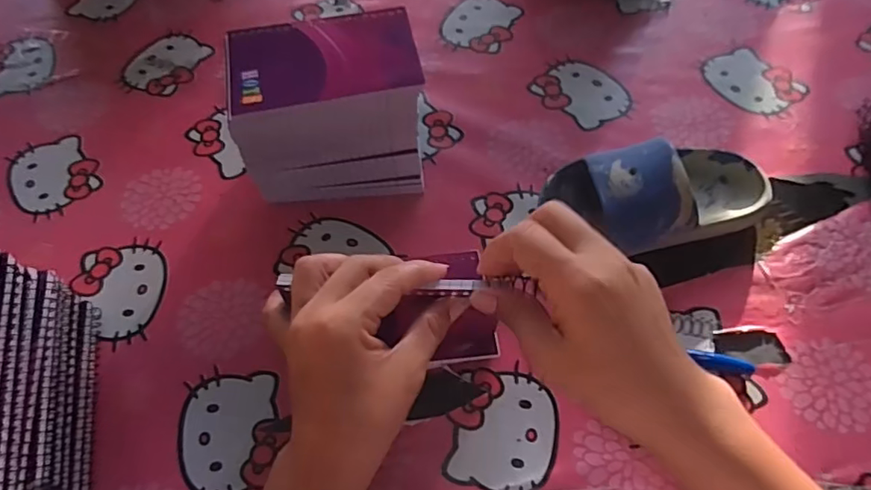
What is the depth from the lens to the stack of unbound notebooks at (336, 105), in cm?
42.0
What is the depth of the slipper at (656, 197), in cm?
41.1
